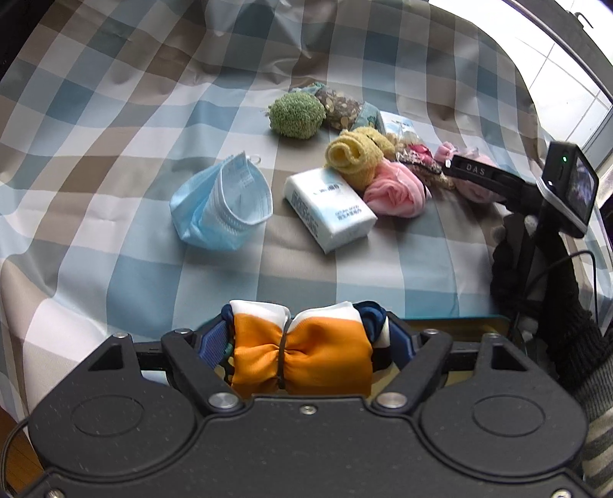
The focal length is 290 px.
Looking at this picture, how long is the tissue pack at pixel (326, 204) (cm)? 7.7cm
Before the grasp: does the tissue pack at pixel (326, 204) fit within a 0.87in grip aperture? nope
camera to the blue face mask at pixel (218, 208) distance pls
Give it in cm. 18.9cm
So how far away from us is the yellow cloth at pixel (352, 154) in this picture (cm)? 24.9cm
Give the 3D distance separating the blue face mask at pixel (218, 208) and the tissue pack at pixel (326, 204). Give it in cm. 9.3cm
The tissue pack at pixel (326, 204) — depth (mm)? 239mm
